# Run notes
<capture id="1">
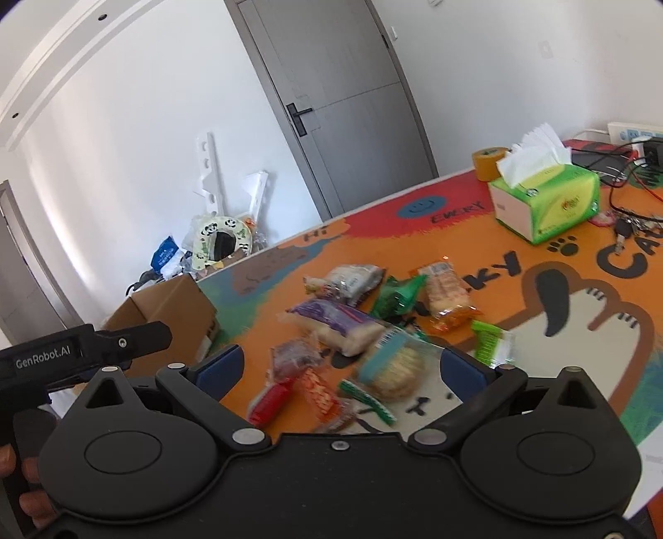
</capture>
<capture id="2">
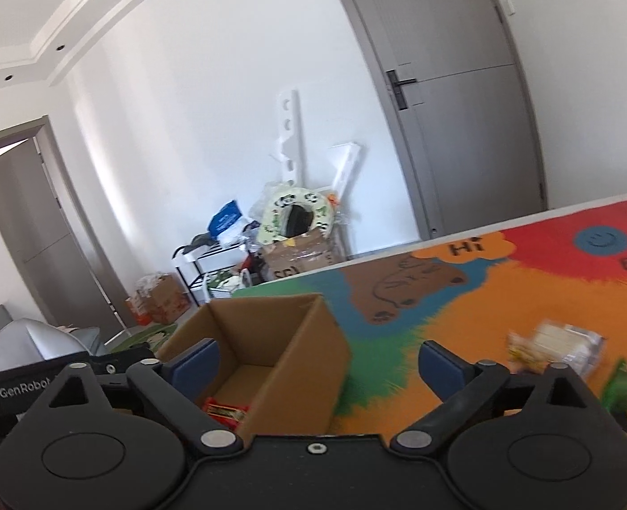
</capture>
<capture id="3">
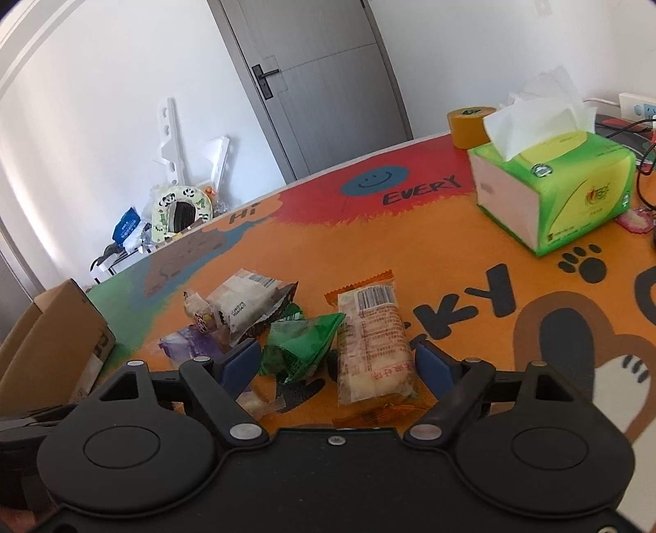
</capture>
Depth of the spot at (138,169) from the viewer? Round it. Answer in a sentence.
Its depth is about 64 inches.
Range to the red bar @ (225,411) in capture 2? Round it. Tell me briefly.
12 inches, roughly.
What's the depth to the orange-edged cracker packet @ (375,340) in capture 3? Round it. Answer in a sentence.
The camera is 6 inches from the orange-edged cracker packet @ (375,340) in capture 3.
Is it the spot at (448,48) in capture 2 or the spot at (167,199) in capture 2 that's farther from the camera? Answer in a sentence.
The spot at (167,199) in capture 2, it's more distant.
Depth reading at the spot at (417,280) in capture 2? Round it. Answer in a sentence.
The spot at (417,280) in capture 2 sits about 18 inches away.
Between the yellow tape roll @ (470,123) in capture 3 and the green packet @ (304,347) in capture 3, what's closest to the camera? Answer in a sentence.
The closer one is the green packet.
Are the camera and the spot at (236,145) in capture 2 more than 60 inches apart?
yes
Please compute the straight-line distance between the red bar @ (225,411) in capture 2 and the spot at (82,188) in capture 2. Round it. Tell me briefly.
Just about 107 inches.
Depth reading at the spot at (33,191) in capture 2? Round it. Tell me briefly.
Somewhere near 76 inches.
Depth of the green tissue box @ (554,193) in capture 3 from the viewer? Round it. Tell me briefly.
Around 6 inches.
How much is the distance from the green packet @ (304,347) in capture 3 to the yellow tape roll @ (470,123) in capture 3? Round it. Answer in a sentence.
The distance is about 15 inches.
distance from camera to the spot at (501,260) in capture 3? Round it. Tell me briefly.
Close to 8 inches.
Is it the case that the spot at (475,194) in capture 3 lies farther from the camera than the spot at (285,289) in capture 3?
yes
